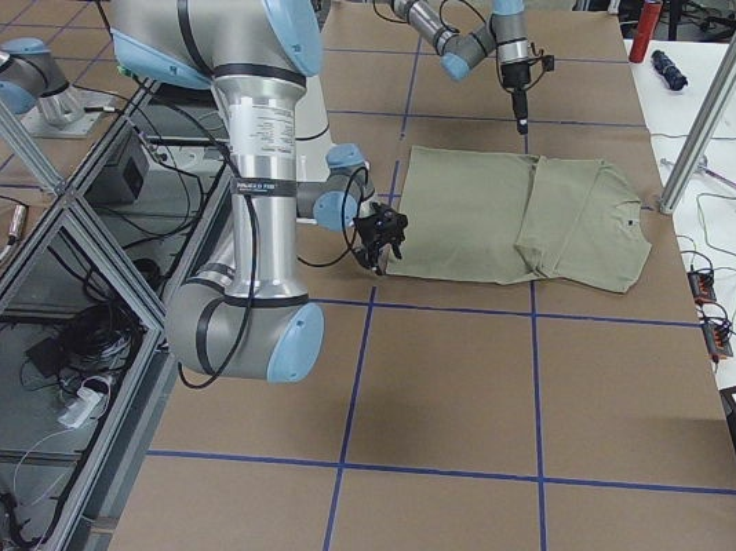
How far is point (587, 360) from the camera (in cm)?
116.5
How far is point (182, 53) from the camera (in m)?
0.64
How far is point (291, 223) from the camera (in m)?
0.71
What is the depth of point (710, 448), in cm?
104.1
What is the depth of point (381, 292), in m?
1.27
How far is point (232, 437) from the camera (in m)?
1.05
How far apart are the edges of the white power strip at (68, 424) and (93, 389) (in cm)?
15.7
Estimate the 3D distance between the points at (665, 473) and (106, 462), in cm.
183.2
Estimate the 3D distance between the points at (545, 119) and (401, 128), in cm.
48.1
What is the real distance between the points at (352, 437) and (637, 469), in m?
0.58
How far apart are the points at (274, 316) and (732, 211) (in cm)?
150.5
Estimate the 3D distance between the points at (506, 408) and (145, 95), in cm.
178.1
